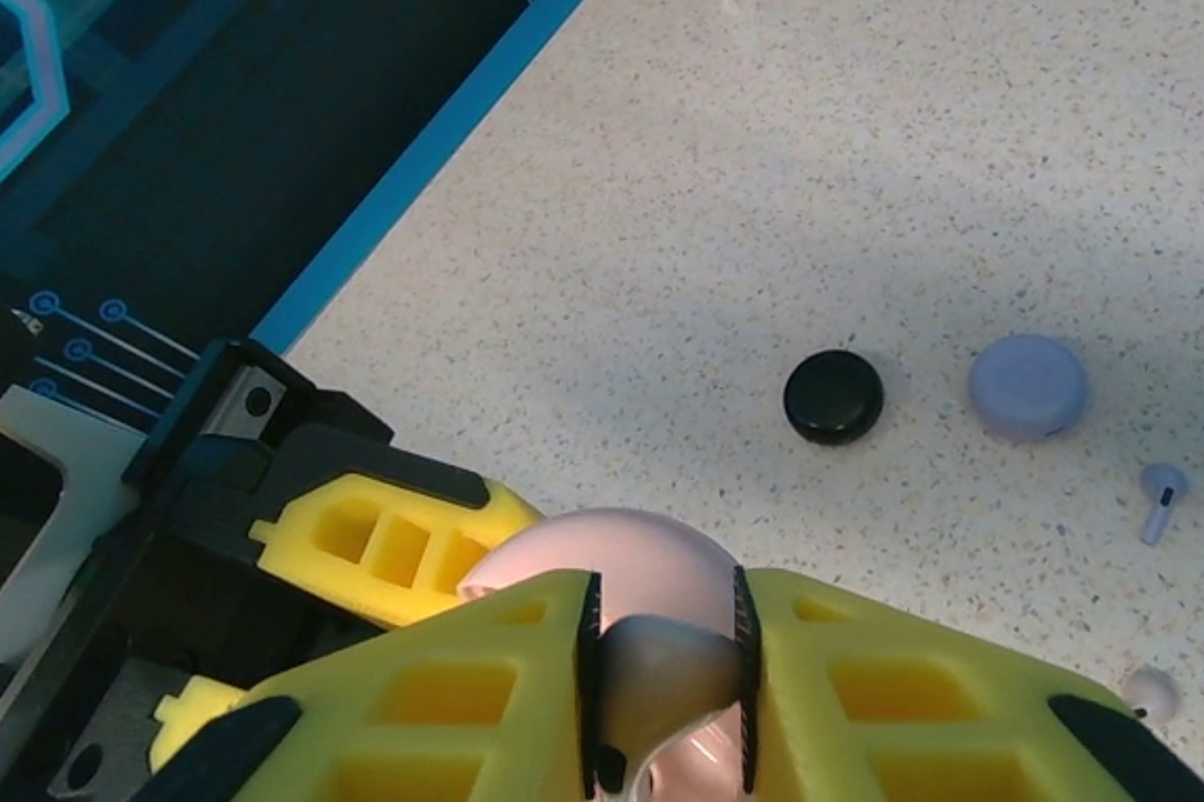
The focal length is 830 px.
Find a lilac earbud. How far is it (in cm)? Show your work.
Location: (1165, 485)
Opposite edges: (1165, 464), (1165, 529)
Size in pixels = 529 − 464 = 65 px
True size ≈ 2.6 cm
Distance from the camera = focal length × true size ÷ size in pixels = 830 × 2.6 ÷ 65 = 33.2 cm
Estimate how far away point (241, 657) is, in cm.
15.4
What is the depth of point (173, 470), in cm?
14.8
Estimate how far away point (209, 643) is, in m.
0.149
